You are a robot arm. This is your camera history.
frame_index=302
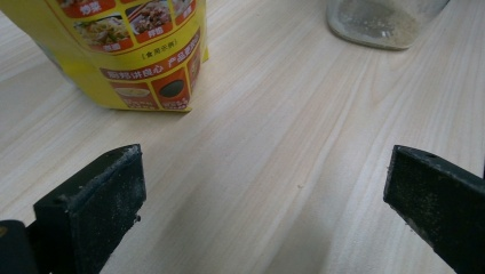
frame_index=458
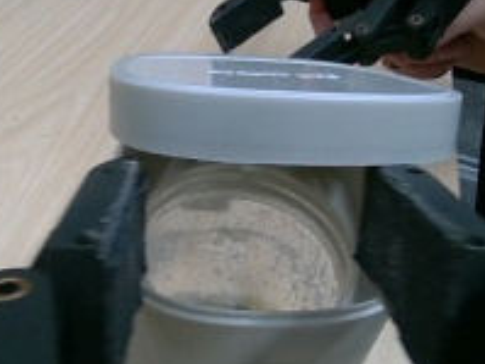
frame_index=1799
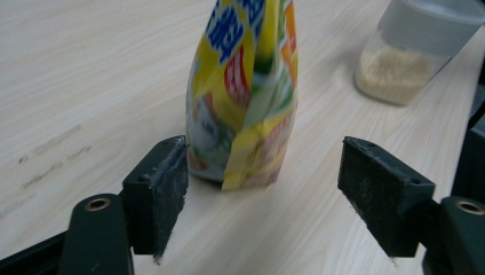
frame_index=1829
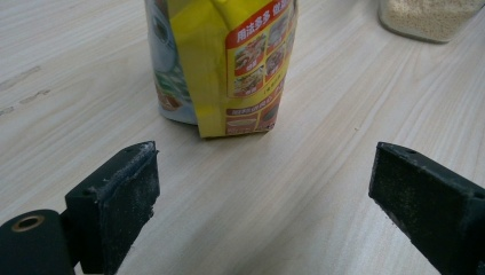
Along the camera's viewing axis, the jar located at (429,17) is 21.3 cm out.
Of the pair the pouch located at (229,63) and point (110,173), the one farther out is the pouch located at (229,63).
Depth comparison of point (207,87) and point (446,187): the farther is point (207,87).
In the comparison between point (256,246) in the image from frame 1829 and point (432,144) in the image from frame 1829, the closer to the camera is point (256,246) in the image from frame 1829.
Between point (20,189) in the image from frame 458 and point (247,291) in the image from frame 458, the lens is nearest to point (247,291) in the image from frame 458.
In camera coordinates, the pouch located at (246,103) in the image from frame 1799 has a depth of 12.6 cm.
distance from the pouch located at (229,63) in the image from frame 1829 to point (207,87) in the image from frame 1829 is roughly 1.7 cm
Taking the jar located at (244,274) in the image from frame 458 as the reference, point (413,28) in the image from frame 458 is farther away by 12.8 cm.
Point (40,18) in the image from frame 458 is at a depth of 38.0 cm.
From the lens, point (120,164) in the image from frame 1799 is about 20.2 cm away.
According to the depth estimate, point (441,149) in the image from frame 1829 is 16.6 cm from the camera.
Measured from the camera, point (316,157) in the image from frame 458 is 8.7 cm away.
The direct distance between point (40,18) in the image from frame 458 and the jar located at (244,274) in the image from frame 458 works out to 34.8 cm.
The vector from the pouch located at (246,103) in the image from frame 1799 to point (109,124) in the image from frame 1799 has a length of 16.0 cm.
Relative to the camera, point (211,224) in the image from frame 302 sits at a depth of 11.5 cm.
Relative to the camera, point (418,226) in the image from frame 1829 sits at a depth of 7.3 cm.
